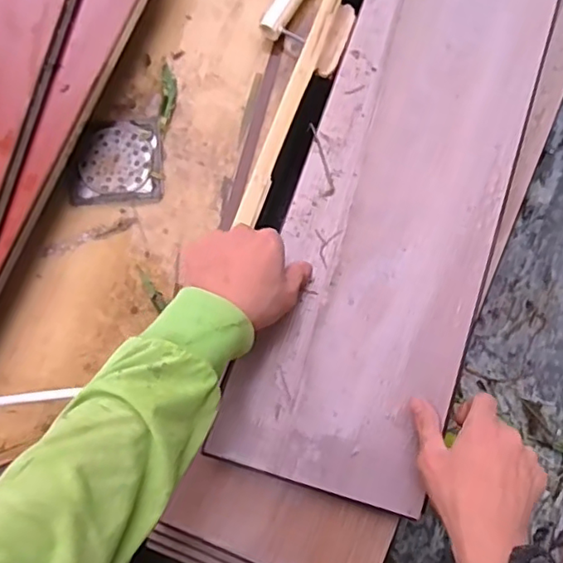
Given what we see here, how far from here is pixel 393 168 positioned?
0.54 meters

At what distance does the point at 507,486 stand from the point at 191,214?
447 millimetres

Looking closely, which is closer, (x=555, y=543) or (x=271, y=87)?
(x=555, y=543)

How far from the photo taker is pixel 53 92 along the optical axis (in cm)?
64.2

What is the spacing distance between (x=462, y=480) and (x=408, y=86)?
0.38 metres

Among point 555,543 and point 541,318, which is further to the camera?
point 541,318

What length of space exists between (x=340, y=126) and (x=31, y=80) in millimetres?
331

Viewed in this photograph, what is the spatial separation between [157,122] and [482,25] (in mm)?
375

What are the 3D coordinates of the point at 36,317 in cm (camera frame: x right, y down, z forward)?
(-25.4, 4.4, 63.4)

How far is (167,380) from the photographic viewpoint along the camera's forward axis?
365 millimetres

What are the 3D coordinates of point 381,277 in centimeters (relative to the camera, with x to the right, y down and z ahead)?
(9.8, -0.1, 51.1)

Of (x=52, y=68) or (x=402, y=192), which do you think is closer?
(x=402, y=192)

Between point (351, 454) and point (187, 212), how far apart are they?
34.0 centimetres

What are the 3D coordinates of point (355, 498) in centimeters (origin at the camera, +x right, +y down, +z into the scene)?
(6.7, 19.0, 46.5)

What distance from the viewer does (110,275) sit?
646 mm

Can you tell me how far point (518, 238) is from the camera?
0.66 m

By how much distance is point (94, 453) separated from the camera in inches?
13.14

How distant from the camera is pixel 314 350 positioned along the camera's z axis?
496mm

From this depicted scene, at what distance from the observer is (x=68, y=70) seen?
2.129 feet

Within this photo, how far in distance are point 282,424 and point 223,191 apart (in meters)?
0.30

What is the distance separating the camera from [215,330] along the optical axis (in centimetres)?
38.7
